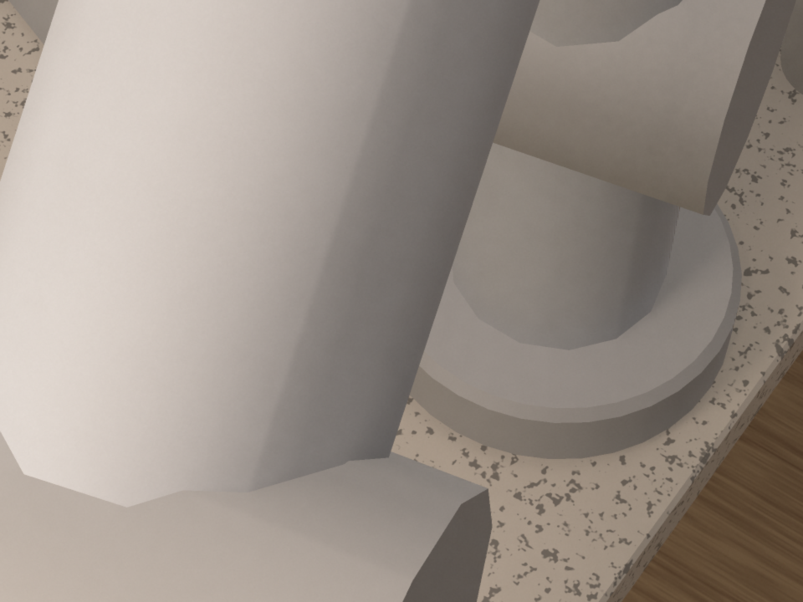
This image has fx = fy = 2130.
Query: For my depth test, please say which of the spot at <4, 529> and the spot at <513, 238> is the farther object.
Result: the spot at <513, 238>
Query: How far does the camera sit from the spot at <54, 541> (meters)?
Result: 0.352m
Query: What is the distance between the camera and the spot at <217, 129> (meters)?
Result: 0.355m
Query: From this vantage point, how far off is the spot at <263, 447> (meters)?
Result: 0.361m
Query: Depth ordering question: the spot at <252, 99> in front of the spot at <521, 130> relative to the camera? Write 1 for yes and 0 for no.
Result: 1
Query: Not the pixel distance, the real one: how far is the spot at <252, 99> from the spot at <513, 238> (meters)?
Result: 0.409m
